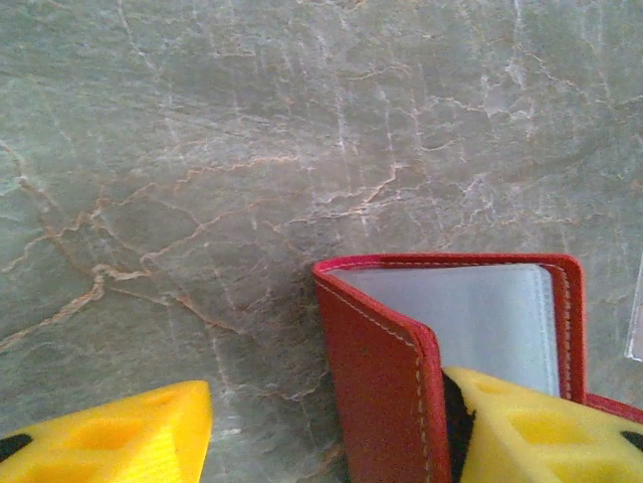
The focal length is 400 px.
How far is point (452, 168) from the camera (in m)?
0.167
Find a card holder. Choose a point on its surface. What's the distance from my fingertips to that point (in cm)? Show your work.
Where the fingertips would meet: pixel (321, 388), depth ≈ 9.4 cm
Card holder: pixel (503, 316), depth ≈ 10.6 cm
Ahead = object depth − fingertip depth = 10.6 − 9.4 = 1.2 cm
Right of the fingertips ≈ 4.9 cm
Down from the fingertips ≈ -1.5 cm
Total distance = √(ahead² + right² + down²) = √(1.2² + 4.9² + (-1.5)²) = 5.3 cm
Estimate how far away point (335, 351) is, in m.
0.126
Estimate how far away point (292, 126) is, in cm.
13.1
